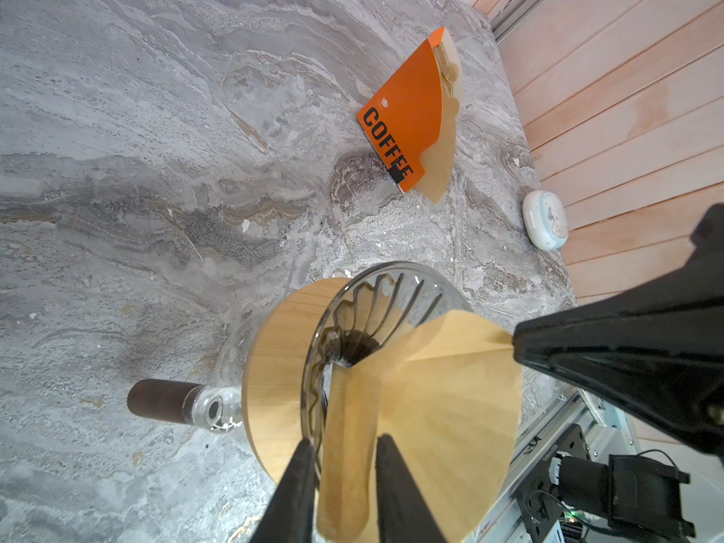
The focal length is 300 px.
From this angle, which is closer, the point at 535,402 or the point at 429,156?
the point at 429,156

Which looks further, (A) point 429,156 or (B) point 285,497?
(A) point 429,156

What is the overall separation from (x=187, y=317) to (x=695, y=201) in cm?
78.5

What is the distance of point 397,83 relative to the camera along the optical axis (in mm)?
346

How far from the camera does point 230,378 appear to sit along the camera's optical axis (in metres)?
0.252

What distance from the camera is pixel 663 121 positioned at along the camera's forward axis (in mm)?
563

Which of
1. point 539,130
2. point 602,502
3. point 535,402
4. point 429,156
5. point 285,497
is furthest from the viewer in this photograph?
point 539,130

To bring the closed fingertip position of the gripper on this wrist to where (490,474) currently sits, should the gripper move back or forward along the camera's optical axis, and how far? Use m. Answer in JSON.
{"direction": "forward", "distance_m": 0.044}

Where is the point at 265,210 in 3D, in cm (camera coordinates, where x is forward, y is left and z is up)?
(30.1, 9.7, 5.7)

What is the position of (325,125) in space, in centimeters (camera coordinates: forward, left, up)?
(36.7, 4.5, 16.3)

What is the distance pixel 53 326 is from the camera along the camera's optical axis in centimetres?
19.6

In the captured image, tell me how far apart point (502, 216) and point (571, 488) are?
15.40 inches

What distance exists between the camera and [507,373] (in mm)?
144

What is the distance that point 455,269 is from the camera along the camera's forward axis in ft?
1.469

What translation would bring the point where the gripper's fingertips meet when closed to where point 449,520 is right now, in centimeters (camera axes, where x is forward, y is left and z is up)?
(3.1, -4.2, -4.2)

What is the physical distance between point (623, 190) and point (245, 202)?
69.8 cm

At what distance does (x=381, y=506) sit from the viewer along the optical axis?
2.73 inches

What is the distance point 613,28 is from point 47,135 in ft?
2.750

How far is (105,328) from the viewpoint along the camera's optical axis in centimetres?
21.2

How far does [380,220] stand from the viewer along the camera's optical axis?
15.16 inches

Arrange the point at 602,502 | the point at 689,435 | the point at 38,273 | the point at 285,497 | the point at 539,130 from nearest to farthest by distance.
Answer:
1. the point at 285,497
2. the point at 689,435
3. the point at 38,273
4. the point at 602,502
5. the point at 539,130

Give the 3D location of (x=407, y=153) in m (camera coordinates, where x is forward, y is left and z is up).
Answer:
(0.383, -0.054, 0.136)

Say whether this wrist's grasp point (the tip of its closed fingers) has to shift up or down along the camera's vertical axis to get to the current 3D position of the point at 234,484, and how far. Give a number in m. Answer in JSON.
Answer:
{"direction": "down", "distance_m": 0.108}

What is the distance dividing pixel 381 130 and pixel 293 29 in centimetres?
15.4

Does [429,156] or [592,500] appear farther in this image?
[592,500]

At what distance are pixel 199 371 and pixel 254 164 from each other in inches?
7.49

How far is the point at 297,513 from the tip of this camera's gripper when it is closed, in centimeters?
3.1
